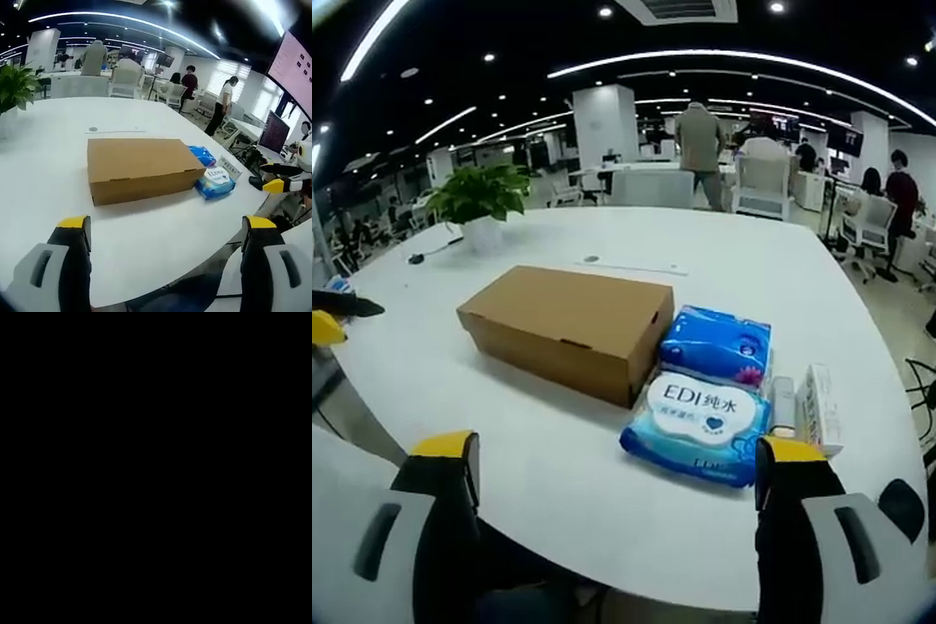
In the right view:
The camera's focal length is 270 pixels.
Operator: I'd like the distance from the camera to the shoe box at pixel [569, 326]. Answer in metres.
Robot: 0.319 metres.
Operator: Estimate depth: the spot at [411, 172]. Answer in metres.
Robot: 4.481 metres.
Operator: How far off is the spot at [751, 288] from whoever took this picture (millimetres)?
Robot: 539 millimetres.
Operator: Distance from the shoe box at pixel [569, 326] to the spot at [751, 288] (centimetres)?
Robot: 40.9 centimetres.
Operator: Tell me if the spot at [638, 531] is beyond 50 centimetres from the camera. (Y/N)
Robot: N.
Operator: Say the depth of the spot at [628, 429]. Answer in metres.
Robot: 0.257 metres.
